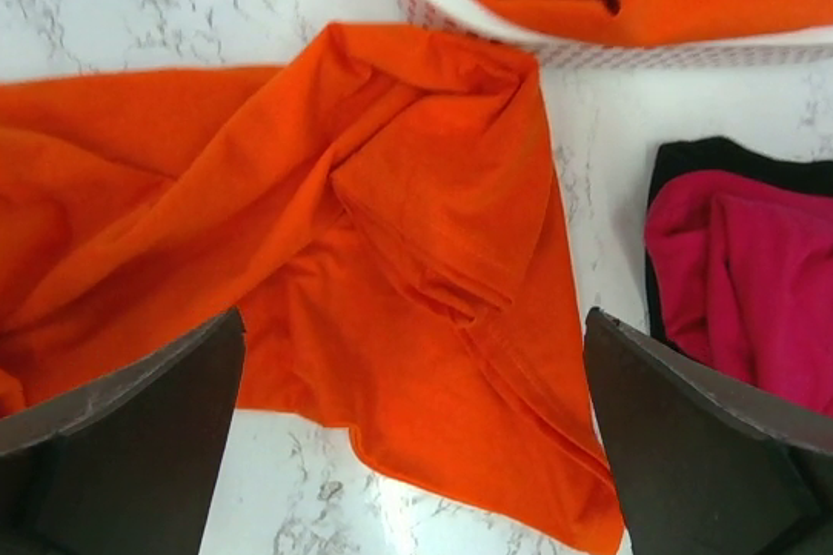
| sideways offset of the orange cloth seen at [358, 196] from fingertips | left: 1 inch |
| gripper advance to level with the orange cloth seen at [358, 196] | 5 inches |
